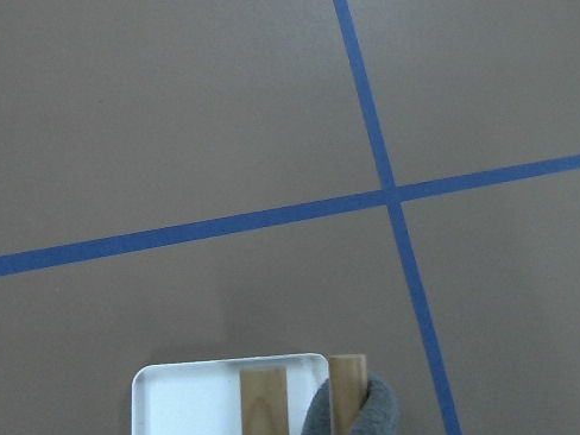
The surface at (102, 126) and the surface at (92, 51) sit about 4.5 cm from each other.
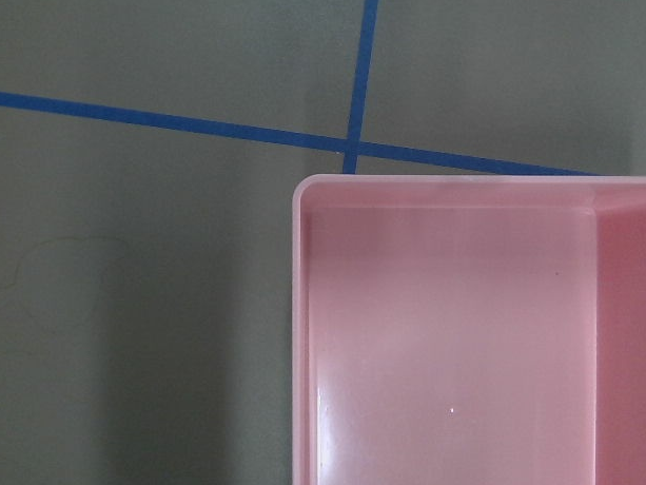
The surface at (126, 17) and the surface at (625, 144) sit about 38.7 cm from each other.
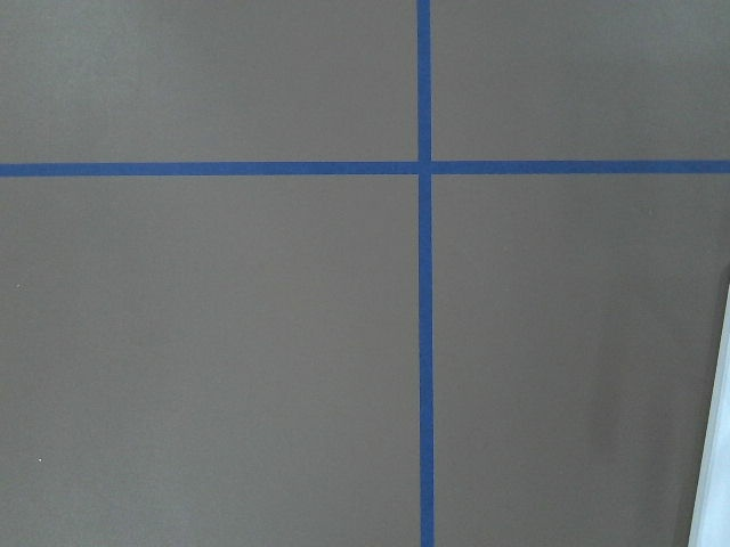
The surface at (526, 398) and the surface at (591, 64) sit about 25.5 cm from each other.
